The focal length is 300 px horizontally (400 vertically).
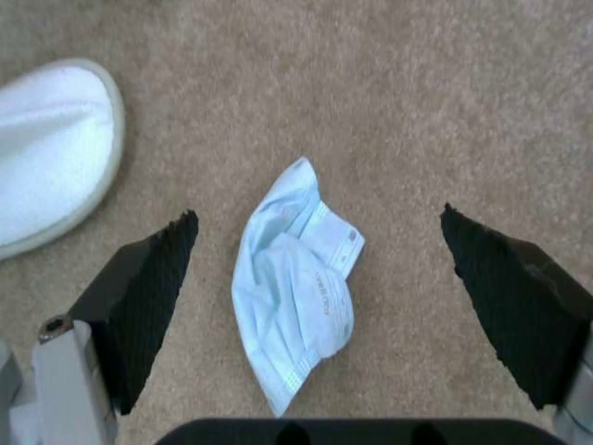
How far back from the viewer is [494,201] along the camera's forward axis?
0.813 feet

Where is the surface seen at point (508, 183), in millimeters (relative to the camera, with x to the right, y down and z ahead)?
(177, -24, 251)

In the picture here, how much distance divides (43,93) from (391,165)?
10.90 inches

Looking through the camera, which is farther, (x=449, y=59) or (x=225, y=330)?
(x=449, y=59)

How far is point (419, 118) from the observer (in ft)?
0.86

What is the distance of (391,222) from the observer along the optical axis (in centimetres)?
24.3

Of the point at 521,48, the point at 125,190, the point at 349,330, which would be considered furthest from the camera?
the point at 521,48

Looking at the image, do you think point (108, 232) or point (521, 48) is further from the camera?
point (521, 48)

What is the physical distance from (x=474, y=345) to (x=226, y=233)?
201mm

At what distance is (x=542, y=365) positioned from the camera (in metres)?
0.08

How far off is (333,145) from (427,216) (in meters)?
0.09

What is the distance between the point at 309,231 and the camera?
0.23 meters

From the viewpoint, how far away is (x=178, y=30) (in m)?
0.28

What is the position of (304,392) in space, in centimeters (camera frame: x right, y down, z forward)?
(0.5, 9.4, 21.8)

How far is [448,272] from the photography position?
0.774 ft

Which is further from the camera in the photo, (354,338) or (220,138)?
(220,138)

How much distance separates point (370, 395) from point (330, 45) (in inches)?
8.84

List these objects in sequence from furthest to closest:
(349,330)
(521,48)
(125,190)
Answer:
(521,48) → (125,190) → (349,330)

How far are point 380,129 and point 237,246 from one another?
0.14m

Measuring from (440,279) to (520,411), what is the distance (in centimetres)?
8.8

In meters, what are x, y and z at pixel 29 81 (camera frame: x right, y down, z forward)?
(-0.210, -0.082, 0.235)

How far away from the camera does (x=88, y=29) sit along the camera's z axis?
0.903 feet

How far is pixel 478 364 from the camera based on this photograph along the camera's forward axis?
22.3cm
